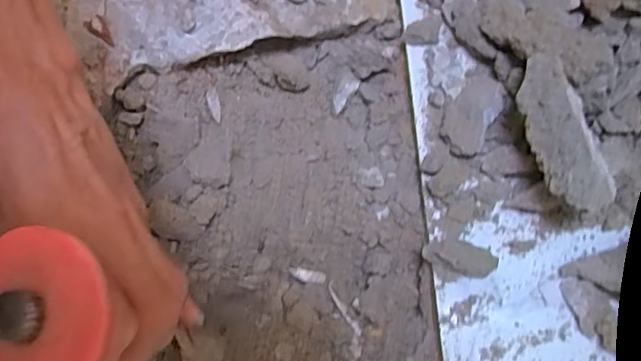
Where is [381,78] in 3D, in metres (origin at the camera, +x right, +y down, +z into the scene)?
(0.055, -0.092, 0.492)

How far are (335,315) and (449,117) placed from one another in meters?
0.191

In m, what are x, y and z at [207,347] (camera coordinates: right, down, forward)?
(-0.084, 0.125, 0.409)

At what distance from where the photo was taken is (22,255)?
240 mm

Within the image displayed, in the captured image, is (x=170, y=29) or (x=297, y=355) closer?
(x=297, y=355)

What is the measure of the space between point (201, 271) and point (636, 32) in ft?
1.316

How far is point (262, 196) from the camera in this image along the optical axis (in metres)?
0.444

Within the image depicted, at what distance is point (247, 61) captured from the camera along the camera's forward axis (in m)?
0.505

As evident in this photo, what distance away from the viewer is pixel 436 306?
16.60 inches

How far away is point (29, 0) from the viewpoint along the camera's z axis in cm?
28.5

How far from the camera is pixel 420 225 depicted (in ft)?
1.483

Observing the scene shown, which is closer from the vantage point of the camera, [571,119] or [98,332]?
[98,332]

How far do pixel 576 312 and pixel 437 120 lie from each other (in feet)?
0.598

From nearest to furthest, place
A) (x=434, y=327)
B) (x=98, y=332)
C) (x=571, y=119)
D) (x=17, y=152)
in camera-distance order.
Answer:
(x=98, y=332) < (x=17, y=152) < (x=571, y=119) < (x=434, y=327)

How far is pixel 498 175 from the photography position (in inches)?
17.36

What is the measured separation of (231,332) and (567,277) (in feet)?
0.877

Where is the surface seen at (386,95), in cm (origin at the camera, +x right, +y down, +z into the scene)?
(6.0, -7.7, 49.0)

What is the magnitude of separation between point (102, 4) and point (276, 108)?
0.178 m

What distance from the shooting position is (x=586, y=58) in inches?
16.31

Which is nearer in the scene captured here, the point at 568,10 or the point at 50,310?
the point at 50,310

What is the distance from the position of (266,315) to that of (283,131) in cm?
16.2

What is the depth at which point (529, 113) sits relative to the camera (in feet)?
1.292

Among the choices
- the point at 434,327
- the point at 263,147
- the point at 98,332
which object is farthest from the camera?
the point at 263,147
